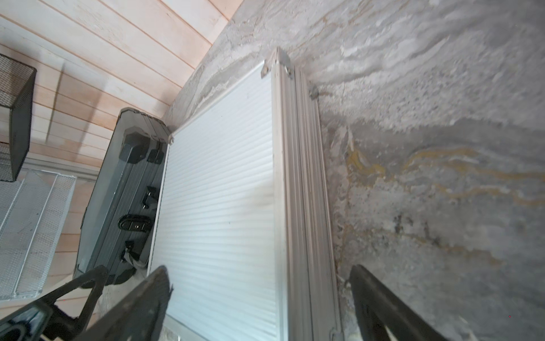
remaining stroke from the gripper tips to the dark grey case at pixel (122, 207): 221 millimetres
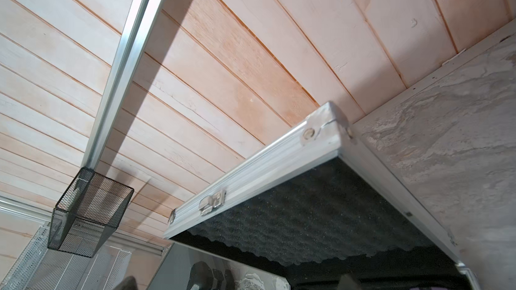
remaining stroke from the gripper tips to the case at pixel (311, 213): 82 millimetres
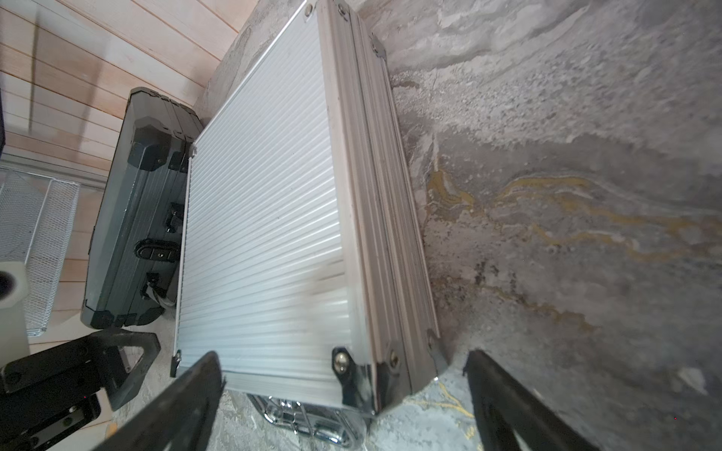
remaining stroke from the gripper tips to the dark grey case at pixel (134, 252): 238 millimetres
